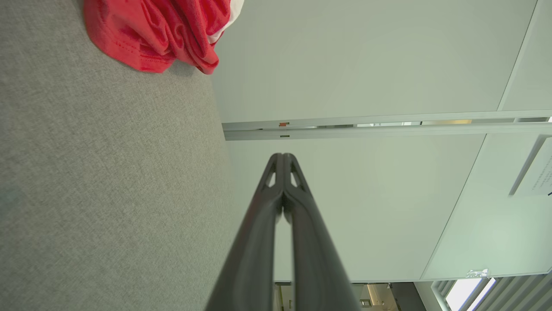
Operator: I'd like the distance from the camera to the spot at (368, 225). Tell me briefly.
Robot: 99.3cm, roughly.
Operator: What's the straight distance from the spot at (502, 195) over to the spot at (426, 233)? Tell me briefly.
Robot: 36.2cm or so.
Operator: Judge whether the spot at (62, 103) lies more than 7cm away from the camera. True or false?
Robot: true
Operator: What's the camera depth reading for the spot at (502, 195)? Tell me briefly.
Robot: Looks like 89.7cm.
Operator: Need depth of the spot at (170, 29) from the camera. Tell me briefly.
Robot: The spot at (170, 29) sits about 19.8cm away.
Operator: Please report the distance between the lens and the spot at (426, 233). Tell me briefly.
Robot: Looks like 100.7cm.
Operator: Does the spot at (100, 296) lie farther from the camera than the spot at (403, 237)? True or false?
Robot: false
